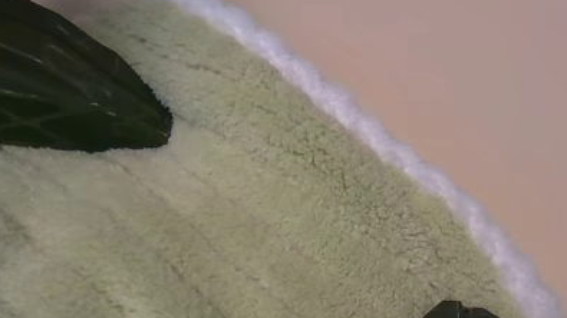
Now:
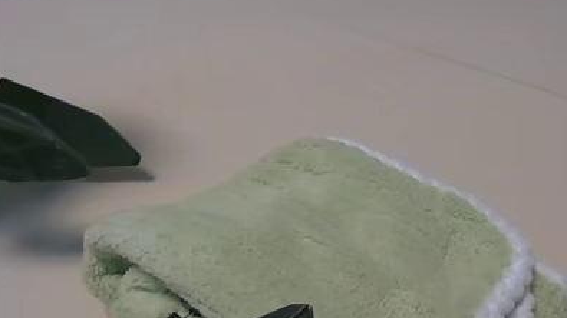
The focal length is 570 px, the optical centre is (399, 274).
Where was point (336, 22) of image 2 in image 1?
out of view
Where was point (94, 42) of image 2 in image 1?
out of view
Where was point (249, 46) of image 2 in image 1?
out of view
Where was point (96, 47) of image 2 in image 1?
out of view
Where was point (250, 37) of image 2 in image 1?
out of view
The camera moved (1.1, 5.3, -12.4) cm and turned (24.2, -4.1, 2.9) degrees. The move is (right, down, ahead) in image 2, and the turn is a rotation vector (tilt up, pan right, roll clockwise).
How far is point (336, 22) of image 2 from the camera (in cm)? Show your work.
Match in image 1: out of view, so can't triangulate
Depth ≈ 58.9 cm
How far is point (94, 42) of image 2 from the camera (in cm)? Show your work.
Match in image 1: out of view, so can't triangulate
Depth ≈ 49.3 cm
